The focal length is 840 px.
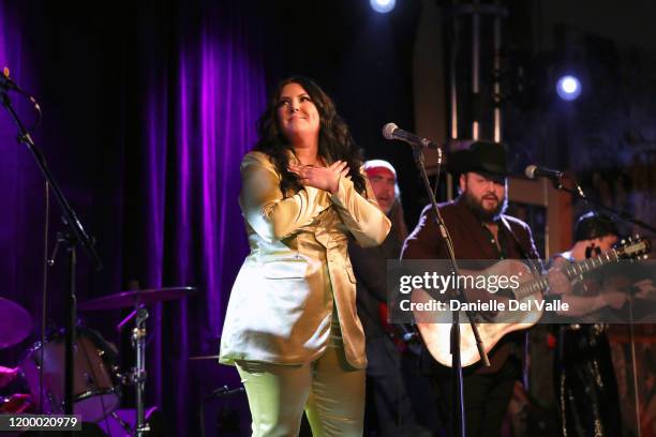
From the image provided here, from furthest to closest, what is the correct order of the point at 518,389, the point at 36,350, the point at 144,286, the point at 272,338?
the point at 518,389 > the point at 144,286 > the point at 36,350 > the point at 272,338

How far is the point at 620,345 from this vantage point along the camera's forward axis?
586 cm

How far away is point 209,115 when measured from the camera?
5.05m

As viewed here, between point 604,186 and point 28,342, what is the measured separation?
452 cm

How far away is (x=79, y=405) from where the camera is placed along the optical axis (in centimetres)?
413

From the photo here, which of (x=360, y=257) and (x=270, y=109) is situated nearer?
(x=270, y=109)

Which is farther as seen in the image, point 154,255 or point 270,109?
point 154,255

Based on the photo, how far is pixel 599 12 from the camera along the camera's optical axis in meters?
6.96

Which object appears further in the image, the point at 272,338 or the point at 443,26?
the point at 443,26

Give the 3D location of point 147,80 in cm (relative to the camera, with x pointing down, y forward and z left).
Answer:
(-78, 474, 102)

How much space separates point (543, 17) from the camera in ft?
22.8

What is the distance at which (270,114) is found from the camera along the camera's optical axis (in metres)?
2.99

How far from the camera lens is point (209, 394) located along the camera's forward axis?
473 cm

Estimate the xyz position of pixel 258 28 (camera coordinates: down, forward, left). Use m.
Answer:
(-1.23, 5.43, 0.45)

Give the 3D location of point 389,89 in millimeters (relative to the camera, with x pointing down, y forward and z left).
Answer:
(-934, 6086, -446)

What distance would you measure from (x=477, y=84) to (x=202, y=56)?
228 centimetres

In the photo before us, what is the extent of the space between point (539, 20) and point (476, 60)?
971mm

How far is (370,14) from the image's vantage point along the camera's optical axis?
609cm

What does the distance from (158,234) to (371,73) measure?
2155 millimetres

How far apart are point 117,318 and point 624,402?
345cm

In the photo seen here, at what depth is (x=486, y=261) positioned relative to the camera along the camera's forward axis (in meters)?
4.12

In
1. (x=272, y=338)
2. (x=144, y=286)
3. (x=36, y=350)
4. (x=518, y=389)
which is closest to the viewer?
(x=272, y=338)

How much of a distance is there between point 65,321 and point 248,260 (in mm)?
885
